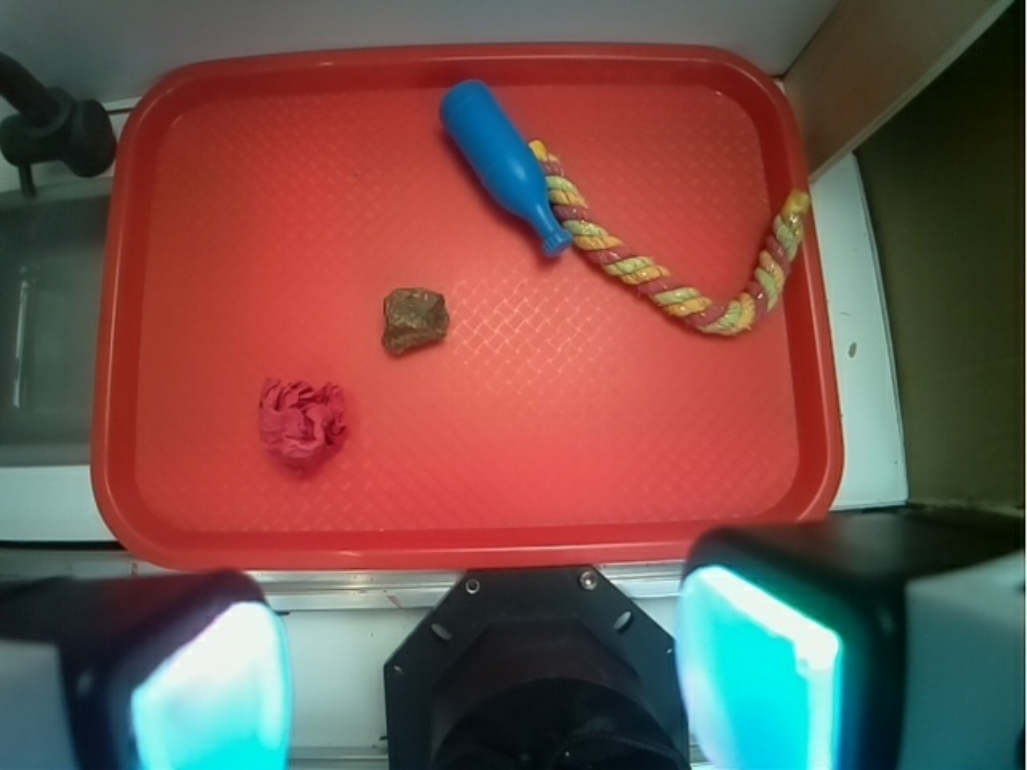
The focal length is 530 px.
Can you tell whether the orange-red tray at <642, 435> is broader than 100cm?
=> no
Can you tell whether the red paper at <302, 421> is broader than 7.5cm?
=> no
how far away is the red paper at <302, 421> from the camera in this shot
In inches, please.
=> 10.2in
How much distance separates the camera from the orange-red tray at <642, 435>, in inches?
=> 11.6in
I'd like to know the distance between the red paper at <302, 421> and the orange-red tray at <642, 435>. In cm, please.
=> 18.1cm
